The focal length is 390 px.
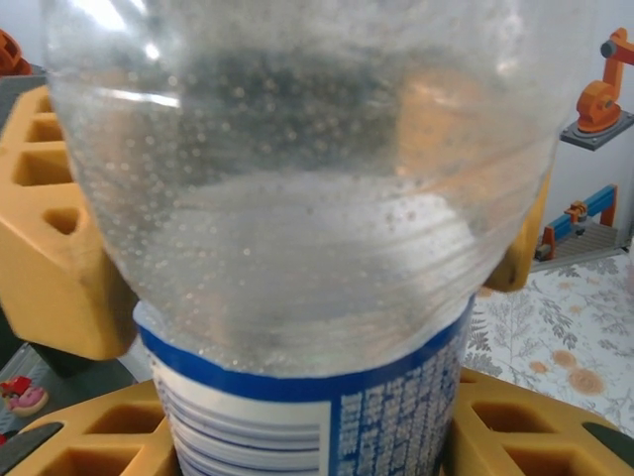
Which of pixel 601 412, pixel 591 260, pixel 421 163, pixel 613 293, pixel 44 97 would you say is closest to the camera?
pixel 421 163

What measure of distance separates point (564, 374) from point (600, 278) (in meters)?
0.222

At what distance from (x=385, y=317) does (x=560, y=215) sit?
82.3 centimetres

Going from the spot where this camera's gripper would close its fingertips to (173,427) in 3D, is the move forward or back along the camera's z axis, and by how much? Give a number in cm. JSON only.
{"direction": "back", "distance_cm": 3.6}

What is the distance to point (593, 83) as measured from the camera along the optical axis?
0.611 metres

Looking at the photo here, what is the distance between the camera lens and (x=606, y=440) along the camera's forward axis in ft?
0.191

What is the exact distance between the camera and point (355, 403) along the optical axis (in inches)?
2.01

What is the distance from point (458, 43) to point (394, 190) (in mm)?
21

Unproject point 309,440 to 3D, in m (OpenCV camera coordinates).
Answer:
(-0.001, 0.027, 0.051)

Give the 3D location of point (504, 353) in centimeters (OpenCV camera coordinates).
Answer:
(27.8, 17.3, 57.6)

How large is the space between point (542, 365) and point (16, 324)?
2.052 feet

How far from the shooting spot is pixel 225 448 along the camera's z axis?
5.3 cm

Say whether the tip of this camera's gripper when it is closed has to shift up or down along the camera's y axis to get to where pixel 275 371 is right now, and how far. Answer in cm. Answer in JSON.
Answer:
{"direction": "up", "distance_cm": 1.7}

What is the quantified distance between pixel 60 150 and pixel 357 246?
5.7 centimetres

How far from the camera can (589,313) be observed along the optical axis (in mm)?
599

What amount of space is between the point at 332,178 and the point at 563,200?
32.08 inches

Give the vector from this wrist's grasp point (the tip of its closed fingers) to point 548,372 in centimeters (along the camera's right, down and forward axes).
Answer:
(31.8, 15.3, 44.1)

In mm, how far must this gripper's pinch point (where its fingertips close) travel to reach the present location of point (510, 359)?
569

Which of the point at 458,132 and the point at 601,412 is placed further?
the point at 601,412

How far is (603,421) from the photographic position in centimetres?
6.4

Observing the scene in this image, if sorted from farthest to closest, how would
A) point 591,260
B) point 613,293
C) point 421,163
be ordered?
point 591,260, point 613,293, point 421,163

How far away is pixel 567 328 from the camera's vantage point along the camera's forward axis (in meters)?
0.587

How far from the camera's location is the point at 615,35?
0.576 metres

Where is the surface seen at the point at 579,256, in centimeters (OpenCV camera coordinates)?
(51.3, 3.8, 76.0)

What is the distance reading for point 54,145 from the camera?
7.0 cm
